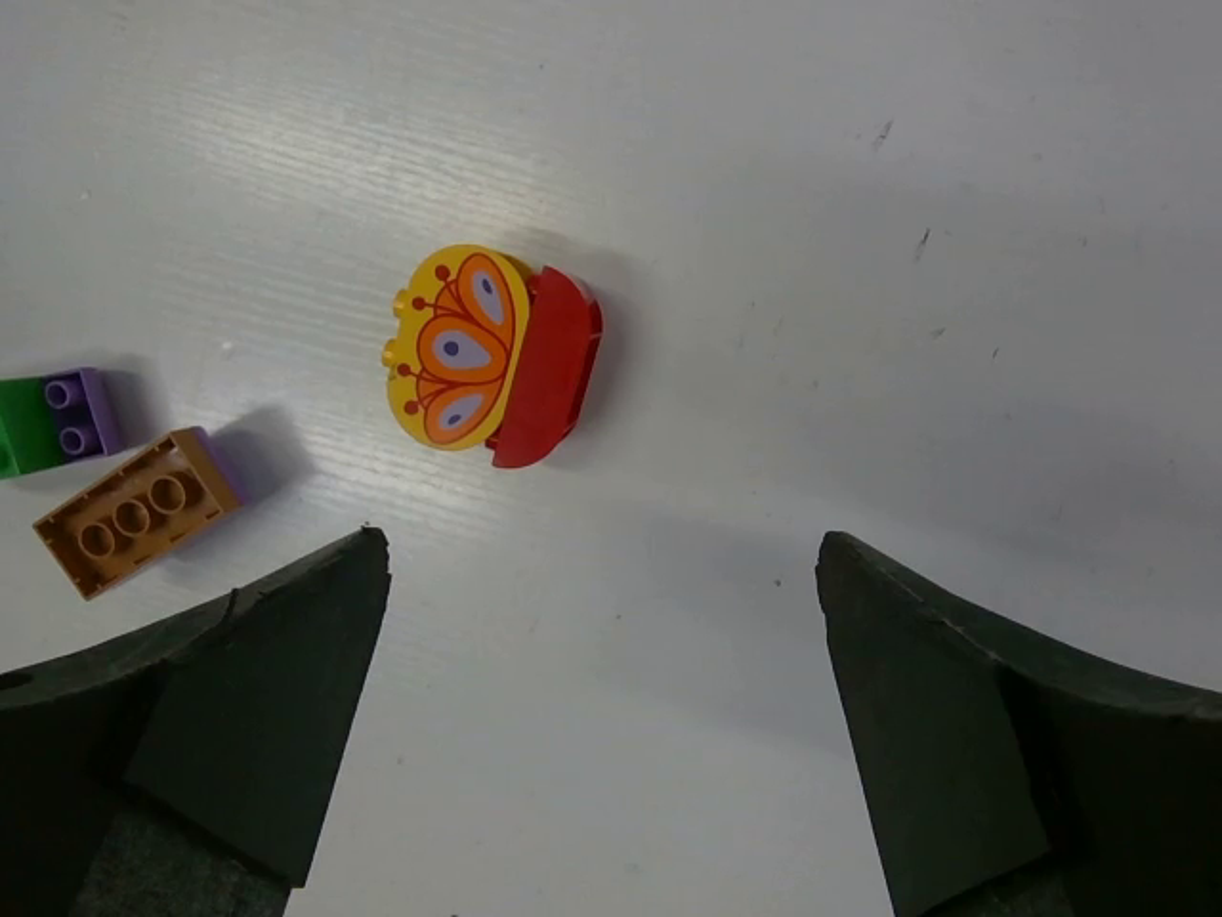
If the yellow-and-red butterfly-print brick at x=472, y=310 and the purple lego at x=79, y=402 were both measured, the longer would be the yellow-and-red butterfly-print brick.
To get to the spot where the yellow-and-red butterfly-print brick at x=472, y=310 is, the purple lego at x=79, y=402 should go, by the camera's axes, 14 centimetres to the right, 3 centimetres up and 3 centimetres back.
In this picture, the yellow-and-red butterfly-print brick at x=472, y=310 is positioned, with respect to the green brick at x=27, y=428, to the right.
